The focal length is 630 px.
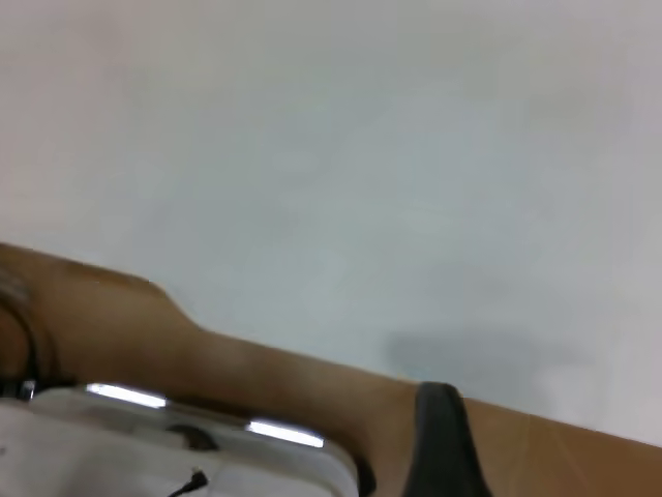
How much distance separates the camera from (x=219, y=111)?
1.492 feet

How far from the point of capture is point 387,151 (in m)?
0.446

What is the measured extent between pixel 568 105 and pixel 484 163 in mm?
70

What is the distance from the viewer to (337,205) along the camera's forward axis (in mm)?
444

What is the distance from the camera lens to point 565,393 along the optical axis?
423 millimetres

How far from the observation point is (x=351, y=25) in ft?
1.491

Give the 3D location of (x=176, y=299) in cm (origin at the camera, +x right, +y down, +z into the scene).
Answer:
(-10.5, 3.2, 44.3)

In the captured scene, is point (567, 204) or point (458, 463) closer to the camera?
point (458, 463)

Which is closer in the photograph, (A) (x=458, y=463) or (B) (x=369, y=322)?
(A) (x=458, y=463)

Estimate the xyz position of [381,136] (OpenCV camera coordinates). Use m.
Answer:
(0.040, -0.084, 0.447)

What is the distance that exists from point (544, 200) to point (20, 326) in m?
0.377

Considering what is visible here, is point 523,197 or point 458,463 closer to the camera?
point 458,463

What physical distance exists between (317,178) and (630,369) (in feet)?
0.813

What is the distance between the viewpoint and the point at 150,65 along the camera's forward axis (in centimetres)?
46.0

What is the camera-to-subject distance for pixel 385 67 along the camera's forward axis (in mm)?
451

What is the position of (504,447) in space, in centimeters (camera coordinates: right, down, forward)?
(11.9, 13.0, 42.3)

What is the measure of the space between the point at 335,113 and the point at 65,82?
19.9cm

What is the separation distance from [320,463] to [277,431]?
3.6 centimetres

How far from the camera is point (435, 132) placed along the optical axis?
0.445m

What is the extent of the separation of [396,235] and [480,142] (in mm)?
88

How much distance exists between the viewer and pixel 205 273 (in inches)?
17.49
